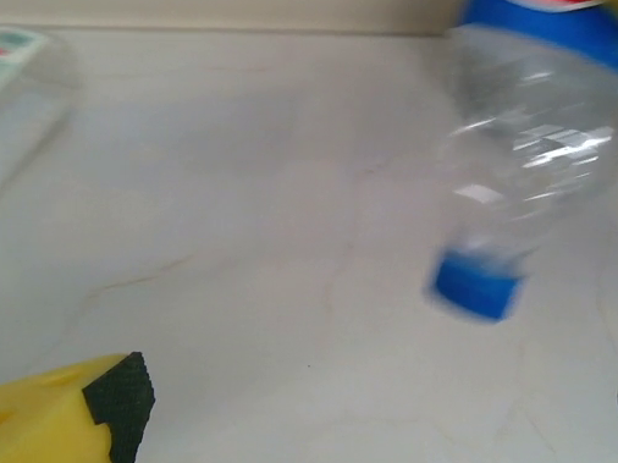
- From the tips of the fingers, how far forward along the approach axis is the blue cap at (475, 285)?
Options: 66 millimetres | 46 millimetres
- 66 millimetres
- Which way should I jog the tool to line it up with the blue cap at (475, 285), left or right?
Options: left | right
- right
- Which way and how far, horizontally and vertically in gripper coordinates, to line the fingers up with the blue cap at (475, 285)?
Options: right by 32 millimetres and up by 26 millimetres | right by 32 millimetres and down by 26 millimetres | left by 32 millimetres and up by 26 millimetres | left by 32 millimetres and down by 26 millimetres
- right by 32 millimetres and down by 26 millimetres
